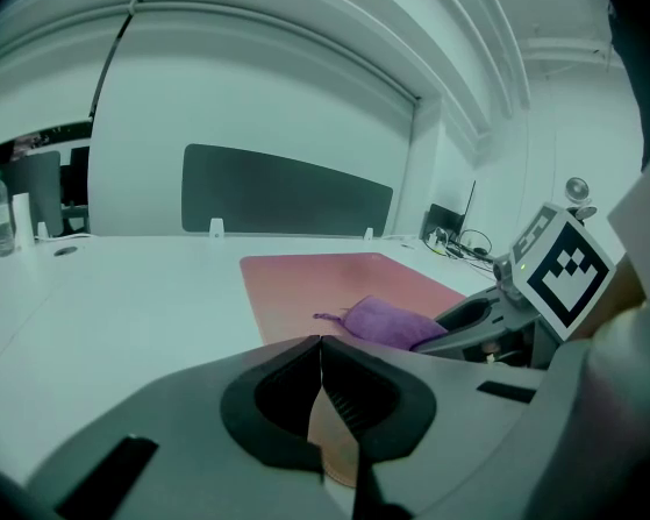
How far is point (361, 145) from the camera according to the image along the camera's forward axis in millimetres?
864

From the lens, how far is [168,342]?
134 mm

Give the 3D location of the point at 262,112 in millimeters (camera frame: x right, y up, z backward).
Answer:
(-257, 613, -567)

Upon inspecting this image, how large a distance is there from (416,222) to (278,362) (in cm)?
123.9

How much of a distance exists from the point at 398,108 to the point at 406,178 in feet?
1.580

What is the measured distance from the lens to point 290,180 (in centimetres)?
49.4

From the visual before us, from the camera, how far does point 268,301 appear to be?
0.236 meters

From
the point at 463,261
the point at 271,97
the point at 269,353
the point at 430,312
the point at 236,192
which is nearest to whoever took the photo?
the point at 269,353

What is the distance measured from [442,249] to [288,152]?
0.863 m

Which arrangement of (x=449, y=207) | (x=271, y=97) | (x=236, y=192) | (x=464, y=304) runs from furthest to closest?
(x=449, y=207)
(x=271, y=97)
(x=236, y=192)
(x=464, y=304)

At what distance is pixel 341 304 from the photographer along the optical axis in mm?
263

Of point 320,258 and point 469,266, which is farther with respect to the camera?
point 469,266

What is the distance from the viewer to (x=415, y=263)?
0.554 meters

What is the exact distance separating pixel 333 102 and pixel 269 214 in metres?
0.702

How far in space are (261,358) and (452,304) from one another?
380mm

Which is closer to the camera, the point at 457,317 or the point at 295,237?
the point at 457,317

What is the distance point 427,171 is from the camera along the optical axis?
98.8 cm

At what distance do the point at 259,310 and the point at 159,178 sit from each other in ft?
2.303

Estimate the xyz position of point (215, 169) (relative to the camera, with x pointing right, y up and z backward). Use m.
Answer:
(-0.282, 0.234, -0.376)

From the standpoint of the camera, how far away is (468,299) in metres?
0.179

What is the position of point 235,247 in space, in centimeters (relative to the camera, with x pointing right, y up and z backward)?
(-22.6, 3.1, -41.2)

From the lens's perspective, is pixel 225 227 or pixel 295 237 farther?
pixel 295 237

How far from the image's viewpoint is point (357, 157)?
88.3 centimetres
